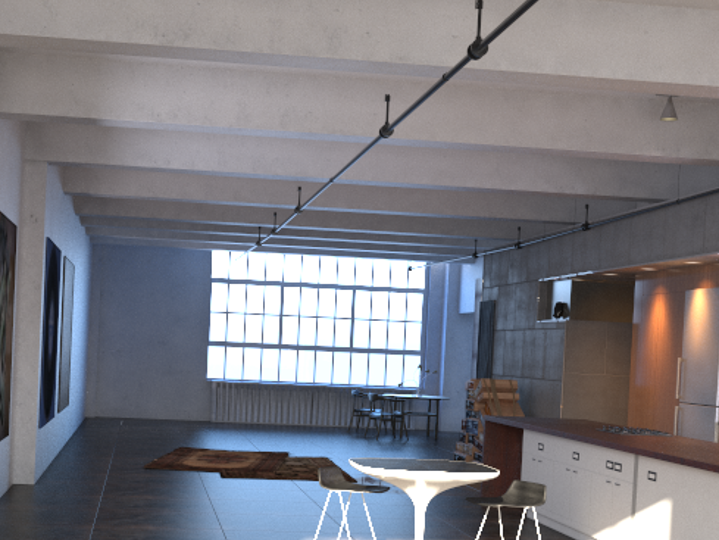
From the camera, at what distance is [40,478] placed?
564 inches

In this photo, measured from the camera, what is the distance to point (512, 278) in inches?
783

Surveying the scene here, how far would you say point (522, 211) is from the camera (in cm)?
1771

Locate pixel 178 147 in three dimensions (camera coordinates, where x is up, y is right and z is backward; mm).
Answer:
(1305, -1952, -14118)

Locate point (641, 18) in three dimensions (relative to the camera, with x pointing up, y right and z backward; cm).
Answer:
(164, 185, -889)

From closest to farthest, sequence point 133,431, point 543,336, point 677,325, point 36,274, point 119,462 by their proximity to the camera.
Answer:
point 36,274 < point 677,325 < point 119,462 < point 543,336 < point 133,431

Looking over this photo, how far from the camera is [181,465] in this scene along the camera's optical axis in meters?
16.5

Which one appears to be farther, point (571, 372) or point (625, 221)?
point (571, 372)

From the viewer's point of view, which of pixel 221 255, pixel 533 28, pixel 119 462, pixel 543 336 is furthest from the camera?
pixel 221 255

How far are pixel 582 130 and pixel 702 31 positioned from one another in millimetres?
2925

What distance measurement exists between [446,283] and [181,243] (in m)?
5.82

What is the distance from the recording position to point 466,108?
11676mm

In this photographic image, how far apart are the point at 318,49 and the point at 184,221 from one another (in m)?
11.8

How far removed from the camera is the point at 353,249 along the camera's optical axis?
2406 cm

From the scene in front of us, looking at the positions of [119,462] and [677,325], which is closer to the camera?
[677,325]

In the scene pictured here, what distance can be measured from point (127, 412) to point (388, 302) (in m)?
6.00

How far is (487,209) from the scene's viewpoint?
17635 mm

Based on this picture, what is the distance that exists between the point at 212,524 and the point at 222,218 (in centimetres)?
909

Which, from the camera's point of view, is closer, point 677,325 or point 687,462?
point 687,462

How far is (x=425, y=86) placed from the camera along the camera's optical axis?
11628 mm

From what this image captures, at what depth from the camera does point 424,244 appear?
22.4 m

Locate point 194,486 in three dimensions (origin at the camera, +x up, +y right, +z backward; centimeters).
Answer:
(-242, -185, -1439)

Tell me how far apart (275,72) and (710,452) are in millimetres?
4821
